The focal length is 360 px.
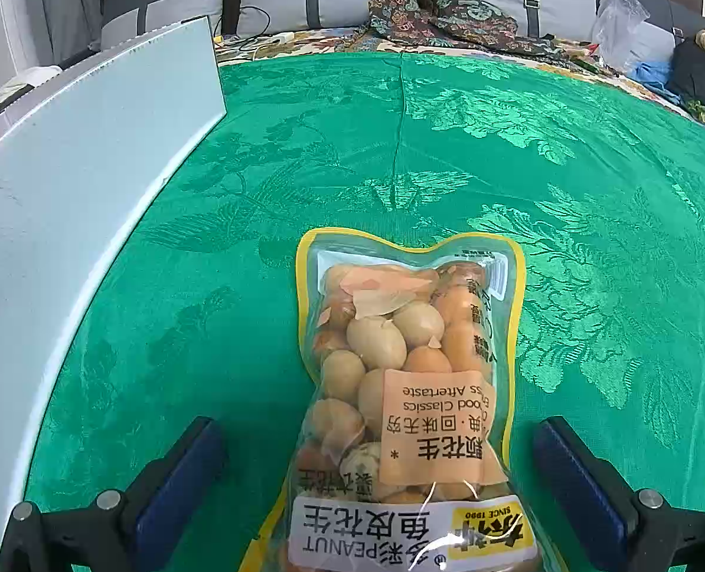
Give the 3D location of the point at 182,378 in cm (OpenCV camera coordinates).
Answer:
(-6.6, 3.4, 12.6)

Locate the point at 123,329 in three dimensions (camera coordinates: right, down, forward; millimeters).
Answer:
(-106, 18, 143)

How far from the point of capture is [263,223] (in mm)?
182

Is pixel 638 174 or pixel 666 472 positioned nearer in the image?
pixel 666 472

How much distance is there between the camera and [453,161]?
0.213m

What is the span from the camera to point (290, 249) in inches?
6.59

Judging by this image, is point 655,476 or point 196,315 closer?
point 655,476

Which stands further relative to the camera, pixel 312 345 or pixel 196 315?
pixel 196 315

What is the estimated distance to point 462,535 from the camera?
6.6 centimetres

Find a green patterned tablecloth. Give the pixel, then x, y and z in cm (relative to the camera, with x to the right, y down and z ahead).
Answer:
[579, 177], at (15.1, -7.7, 20.4)

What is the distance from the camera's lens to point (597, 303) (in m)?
0.136

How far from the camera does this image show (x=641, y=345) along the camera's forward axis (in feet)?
0.396

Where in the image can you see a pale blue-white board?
[48,218]

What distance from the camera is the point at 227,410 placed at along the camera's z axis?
4.63 inches

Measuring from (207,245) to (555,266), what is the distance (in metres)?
0.170

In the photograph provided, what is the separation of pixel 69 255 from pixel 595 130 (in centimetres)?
40.4

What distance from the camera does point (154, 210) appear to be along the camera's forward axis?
0.202 meters

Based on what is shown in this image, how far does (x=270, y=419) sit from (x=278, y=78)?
370 mm

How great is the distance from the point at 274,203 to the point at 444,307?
0.121m
